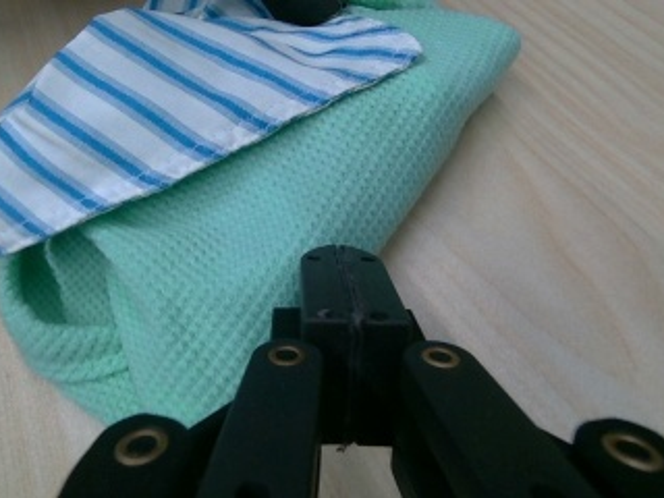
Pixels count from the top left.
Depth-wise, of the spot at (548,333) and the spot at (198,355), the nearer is the spot at (198,355).
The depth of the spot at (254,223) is 10.9 centimetres.
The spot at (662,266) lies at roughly 12.9 centimetres from the camera.
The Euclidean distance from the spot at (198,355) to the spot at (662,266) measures 12.3 centimetres.
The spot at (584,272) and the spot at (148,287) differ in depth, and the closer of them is the spot at (148,287).
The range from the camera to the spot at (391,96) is 12.0 centimetres.
